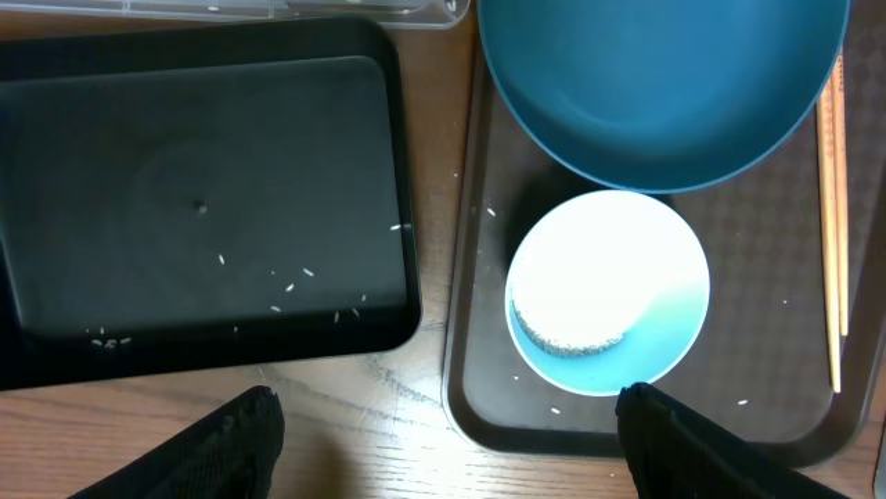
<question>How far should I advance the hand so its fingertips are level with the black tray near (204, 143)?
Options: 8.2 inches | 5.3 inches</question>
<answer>8.2 inches</answer>
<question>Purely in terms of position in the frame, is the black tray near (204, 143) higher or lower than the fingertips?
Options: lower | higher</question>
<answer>higher</answer>
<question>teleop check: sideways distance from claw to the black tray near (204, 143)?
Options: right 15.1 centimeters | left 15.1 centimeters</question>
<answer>left 15.1 centimeters</answer>
